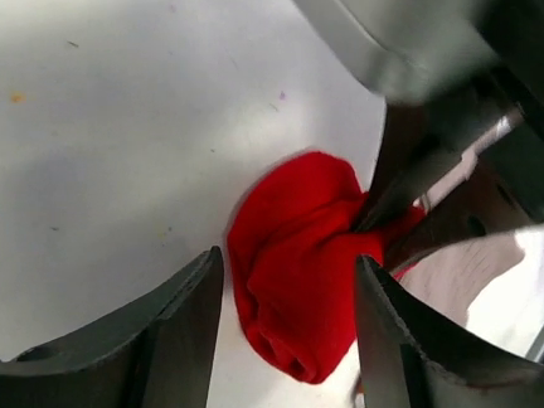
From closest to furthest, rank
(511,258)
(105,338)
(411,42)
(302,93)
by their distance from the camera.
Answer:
(411,42), (105,338), (302,93), (511,258)

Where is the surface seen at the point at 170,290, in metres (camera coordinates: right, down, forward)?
(-0.022, 0.019, 0.111)

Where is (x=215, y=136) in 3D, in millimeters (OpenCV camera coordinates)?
(-20, -24, 180)

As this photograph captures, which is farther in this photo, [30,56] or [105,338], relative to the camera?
[30,56]

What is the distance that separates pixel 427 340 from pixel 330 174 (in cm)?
12.8

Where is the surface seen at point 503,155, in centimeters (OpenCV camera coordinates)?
(4.8, -1.0, 9.8)

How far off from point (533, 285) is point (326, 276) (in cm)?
30.1

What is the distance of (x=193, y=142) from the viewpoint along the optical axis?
0.175m

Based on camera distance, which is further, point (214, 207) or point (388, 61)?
point (214, 207)

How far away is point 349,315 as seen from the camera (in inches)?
6.98

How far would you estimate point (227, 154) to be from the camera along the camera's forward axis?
7.26 inches

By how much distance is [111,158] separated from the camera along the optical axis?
15.5 centimetres

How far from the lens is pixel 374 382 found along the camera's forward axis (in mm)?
104

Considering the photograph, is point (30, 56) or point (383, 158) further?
point (383, 158)

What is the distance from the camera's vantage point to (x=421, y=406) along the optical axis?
61 millimetres

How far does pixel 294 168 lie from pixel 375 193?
0.122ft

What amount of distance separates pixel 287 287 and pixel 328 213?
0.120 ft

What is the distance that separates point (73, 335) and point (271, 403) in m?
0.139

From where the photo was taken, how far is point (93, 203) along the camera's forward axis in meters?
0.153

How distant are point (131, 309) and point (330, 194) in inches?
4.59

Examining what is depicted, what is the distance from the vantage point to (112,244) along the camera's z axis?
15.8 cm

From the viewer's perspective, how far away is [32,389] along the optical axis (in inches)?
1.97

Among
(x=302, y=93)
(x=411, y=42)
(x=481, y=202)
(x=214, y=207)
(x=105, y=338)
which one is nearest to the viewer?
(x=411, y=42)
